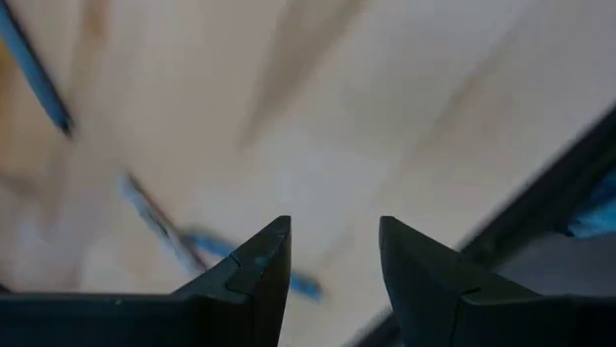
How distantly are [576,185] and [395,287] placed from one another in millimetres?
105

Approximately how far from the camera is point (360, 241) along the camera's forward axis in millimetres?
172

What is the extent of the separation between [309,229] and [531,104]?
118 millimetres

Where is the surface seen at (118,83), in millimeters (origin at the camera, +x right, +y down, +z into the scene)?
(-103, -49, 173)

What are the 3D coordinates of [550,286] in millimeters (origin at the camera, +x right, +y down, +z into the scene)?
(120, 56, 155)

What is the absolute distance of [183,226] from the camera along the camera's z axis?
0.198m

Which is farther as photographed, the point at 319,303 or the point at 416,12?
the point at 319,303

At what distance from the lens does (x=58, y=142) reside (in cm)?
19.9

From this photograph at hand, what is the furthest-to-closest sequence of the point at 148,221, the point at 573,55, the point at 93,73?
the point at 148,221 > the point at 93,73 > the point at 573,55

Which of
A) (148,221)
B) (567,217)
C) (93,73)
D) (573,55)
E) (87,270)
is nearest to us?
(573,55)

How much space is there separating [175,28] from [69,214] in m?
0.157

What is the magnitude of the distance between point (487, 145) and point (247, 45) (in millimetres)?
117

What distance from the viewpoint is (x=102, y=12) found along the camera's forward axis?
0.160m

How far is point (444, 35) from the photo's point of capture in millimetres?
128

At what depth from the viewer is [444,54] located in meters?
0.130

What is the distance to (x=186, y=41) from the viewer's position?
6.11 inches

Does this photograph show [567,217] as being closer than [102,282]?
Yes

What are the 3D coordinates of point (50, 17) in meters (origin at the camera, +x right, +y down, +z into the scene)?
(-0.136, -0.082, 0.168)

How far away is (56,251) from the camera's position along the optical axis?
24.0cm

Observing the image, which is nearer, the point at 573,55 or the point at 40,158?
the point at 573,55

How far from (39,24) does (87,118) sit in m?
0.052

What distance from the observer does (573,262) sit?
0.485 feet

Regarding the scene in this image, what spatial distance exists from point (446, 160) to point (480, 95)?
3.1cm
